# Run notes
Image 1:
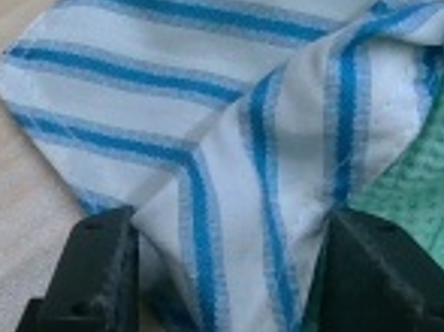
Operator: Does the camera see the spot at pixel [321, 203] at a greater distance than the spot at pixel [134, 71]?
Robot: No
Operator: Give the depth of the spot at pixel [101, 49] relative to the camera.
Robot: Close to 13.3 cm.
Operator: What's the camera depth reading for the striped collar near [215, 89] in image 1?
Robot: Approximately 13.1 cm.
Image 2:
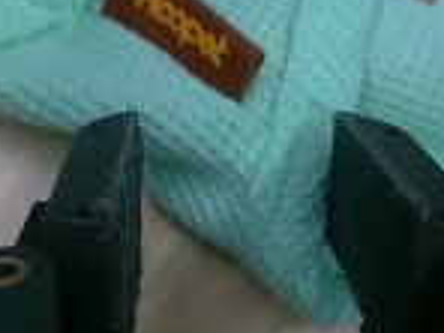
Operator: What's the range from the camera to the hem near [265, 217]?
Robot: About 9.6 cm.
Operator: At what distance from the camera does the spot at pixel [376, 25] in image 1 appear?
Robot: 11.1 cm or so.
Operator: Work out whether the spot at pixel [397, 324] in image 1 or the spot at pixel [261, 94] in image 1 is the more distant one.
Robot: the spot at pixel [261, 94] in image 1
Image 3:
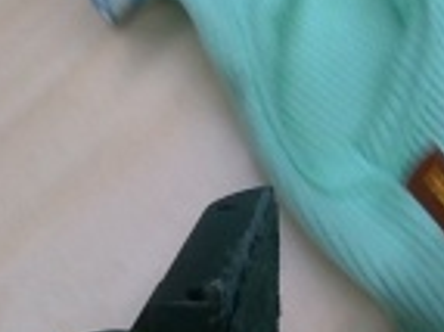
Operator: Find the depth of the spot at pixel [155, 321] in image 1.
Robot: 10.4 cm.
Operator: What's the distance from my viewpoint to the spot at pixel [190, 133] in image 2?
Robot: I'd say 9.4 cm.
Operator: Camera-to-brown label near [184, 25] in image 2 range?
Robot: The brown label near [184, 25] in image 2 sits about 9.8 cm away.
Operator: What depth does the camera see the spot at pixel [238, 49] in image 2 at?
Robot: The spot at pixel [238, 49] in image 2 sits about 9.8 cm away.
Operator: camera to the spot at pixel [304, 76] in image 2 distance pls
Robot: Somewhere near 10.0 cm.
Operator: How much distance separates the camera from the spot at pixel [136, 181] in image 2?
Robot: Roughly 8.8 cm.
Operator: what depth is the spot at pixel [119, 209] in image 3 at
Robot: Estimated at 17.1 cm.
